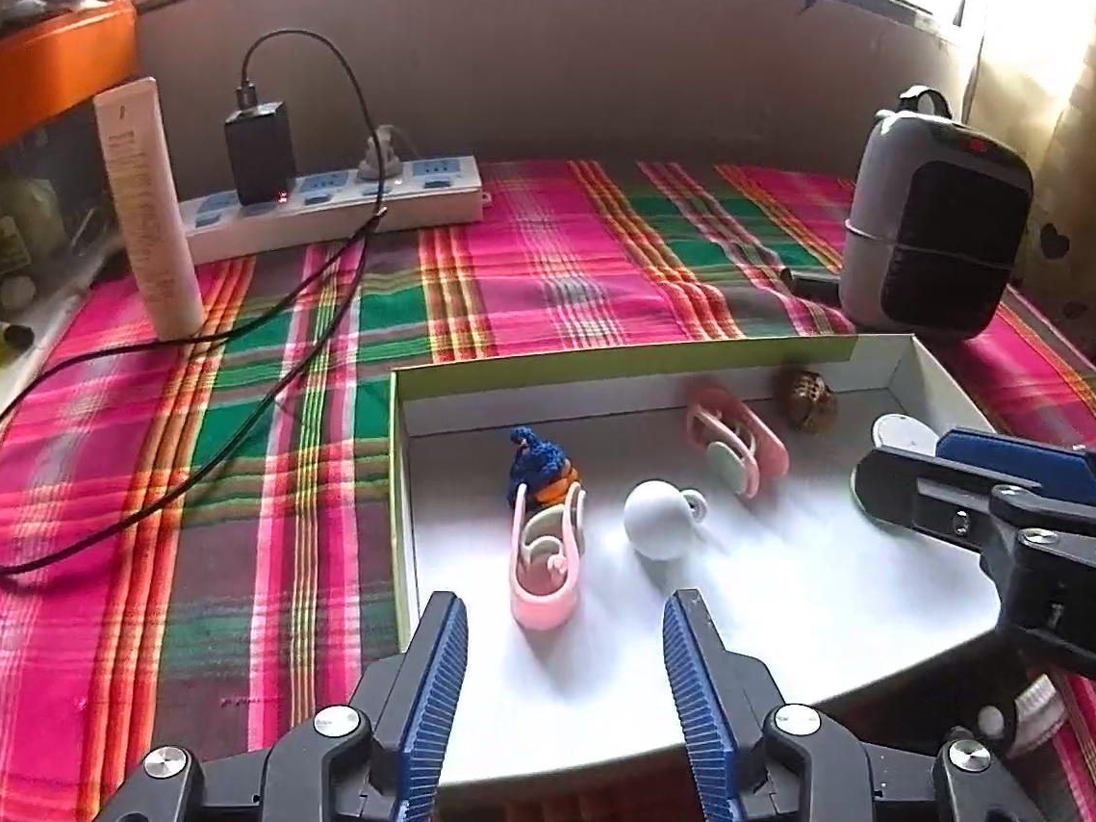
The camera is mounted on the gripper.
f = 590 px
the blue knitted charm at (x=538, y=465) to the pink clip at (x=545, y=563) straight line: 0.04 m.
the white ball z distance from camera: 0.19 m.
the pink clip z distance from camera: 0.18 m.
